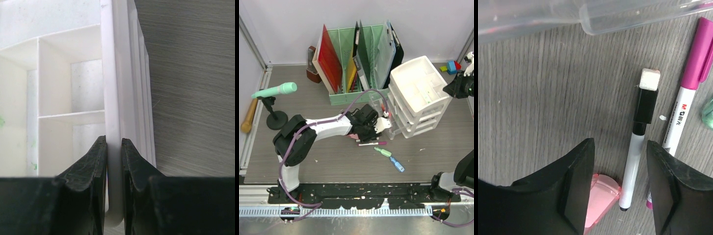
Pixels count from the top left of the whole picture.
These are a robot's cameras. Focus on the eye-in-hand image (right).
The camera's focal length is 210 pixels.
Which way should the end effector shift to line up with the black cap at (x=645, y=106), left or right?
right
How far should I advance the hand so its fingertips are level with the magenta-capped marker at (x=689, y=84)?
approx. 1.8 centimetres
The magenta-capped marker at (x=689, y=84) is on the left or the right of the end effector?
right
